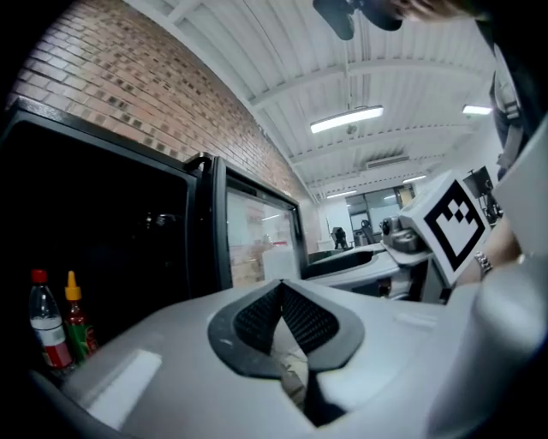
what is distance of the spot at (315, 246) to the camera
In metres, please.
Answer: That's 3.435 m.
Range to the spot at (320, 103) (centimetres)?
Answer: It's 163.5 cm away.
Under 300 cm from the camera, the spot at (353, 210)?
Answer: No
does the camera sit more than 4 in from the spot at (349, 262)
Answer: Yes
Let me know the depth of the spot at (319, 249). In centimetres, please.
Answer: Roughly 372.3 cm from the viewpoint.
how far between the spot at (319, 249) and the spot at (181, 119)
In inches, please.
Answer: I'd say 156.3 in.
